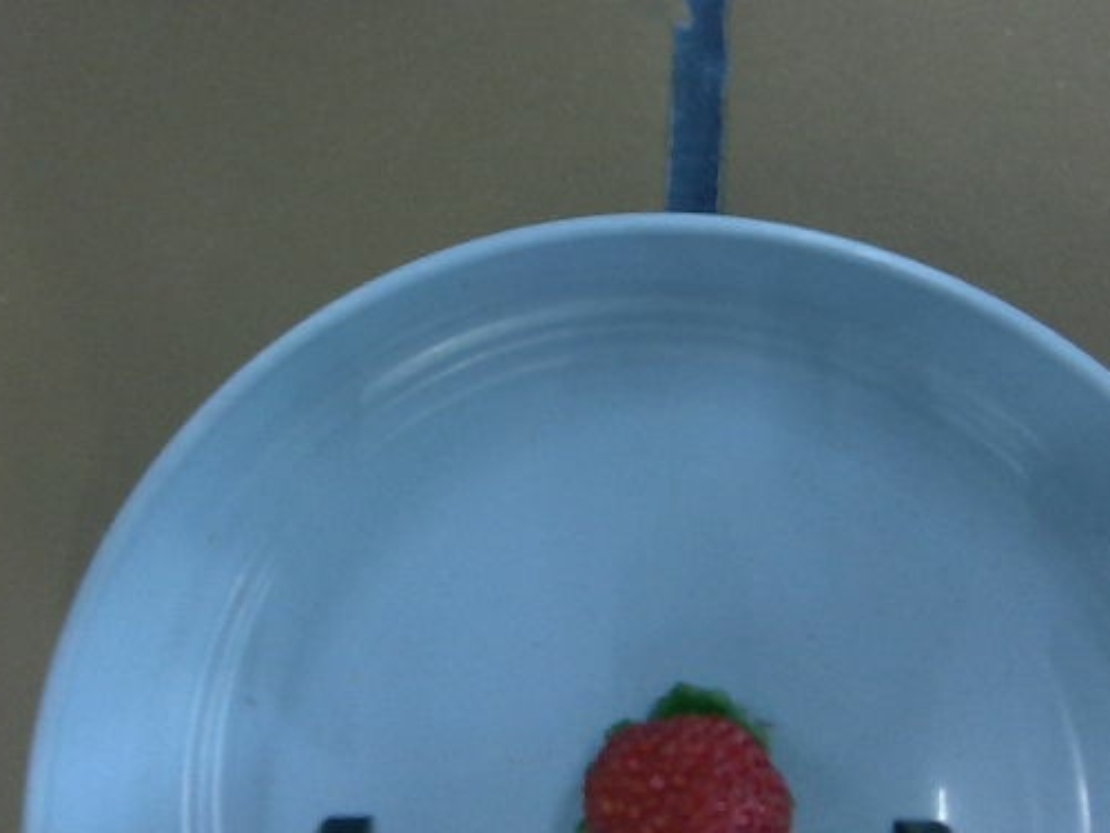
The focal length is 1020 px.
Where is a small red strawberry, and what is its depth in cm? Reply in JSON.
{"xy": [681, 772], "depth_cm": 16.2}
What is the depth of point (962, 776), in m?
0.166
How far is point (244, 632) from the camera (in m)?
0.174
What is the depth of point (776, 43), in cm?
17.9
